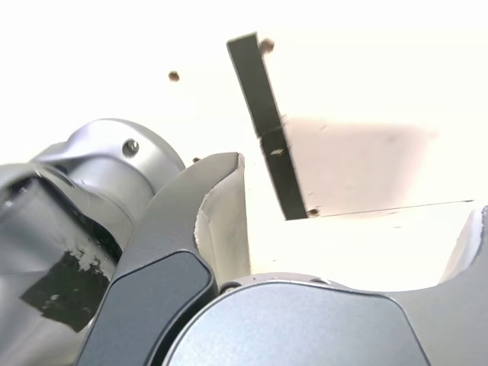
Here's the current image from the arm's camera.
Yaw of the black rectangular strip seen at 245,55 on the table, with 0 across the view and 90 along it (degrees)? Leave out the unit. 71
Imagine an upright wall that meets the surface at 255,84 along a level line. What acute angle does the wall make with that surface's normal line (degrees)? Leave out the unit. 0
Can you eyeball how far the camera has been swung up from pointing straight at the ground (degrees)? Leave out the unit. 38
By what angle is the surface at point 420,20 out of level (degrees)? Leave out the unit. 0
